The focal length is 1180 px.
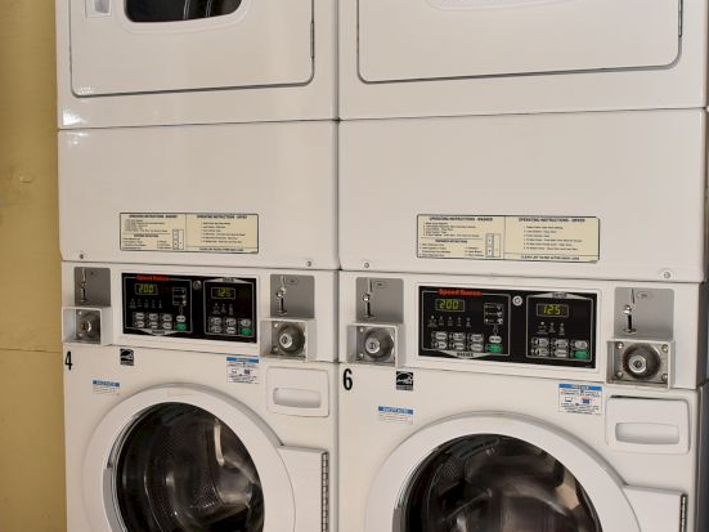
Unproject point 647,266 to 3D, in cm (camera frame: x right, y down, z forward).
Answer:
(56, 0, 232)

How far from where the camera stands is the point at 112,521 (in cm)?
285

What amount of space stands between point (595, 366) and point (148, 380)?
1.06 metres

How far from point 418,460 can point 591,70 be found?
0.87 m

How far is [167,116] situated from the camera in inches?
107

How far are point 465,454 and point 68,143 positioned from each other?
1205 mm

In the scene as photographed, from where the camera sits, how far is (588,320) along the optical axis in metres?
2.37

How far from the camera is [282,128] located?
2.61 m

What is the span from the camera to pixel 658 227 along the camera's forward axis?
2.31m

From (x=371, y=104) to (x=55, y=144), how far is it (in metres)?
0.97

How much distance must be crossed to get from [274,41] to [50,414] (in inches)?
47.0

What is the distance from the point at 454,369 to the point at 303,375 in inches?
13.9

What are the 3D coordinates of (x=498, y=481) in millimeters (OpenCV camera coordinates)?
(306, 461, 2549)

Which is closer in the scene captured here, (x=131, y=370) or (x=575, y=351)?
(x=575, y=351)

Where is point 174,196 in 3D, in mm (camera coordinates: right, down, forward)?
(-421, -162, 2729)

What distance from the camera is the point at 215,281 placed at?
2.71m

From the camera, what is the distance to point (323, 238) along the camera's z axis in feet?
8.49

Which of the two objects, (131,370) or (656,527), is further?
(131,370)

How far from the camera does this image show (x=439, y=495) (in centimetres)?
260

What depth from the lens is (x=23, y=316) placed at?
3.09m

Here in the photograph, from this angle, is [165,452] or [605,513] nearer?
[605,513]
